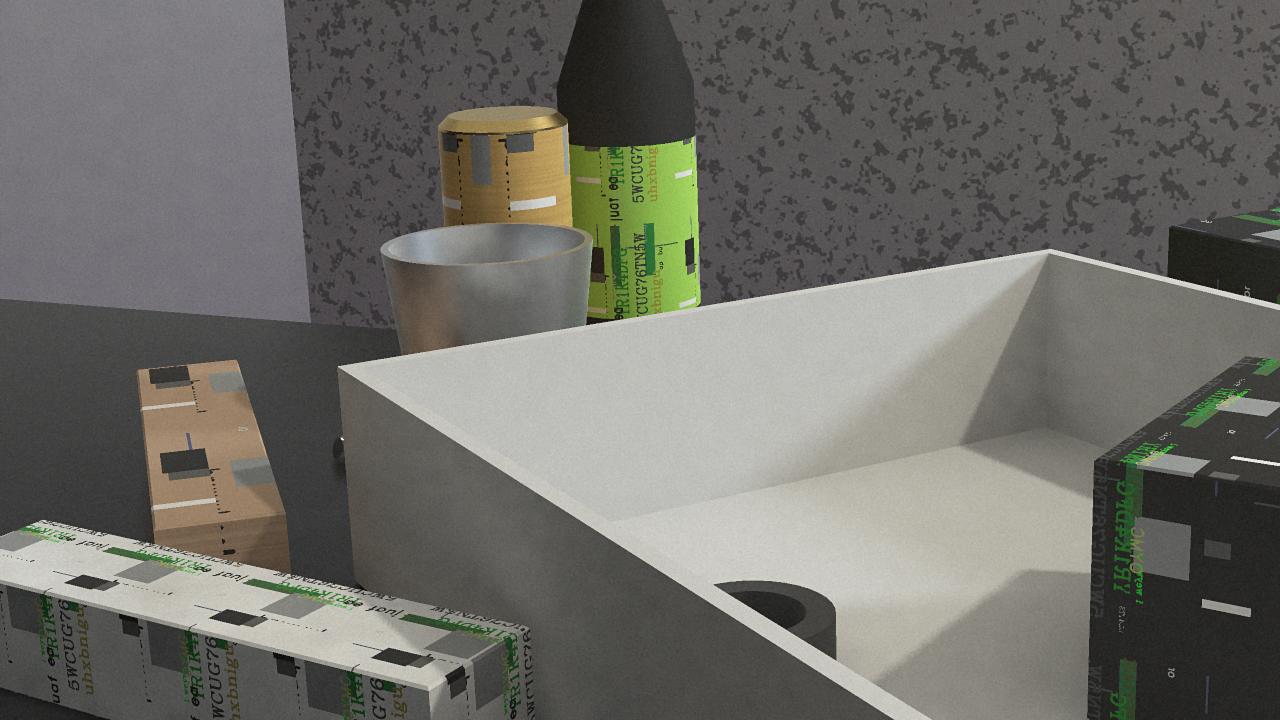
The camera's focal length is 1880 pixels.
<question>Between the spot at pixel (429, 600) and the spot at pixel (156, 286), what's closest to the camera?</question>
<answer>the spot at pixel (429, 600)</answer>
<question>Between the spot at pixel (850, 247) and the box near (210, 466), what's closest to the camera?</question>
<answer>the box near (210, 466)</answer>
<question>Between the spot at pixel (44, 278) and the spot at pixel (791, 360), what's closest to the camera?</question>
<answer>the spot at pixel (791, 360)</answer>
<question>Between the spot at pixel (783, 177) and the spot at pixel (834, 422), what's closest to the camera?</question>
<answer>the spot at pixel (834, 422)</answer>
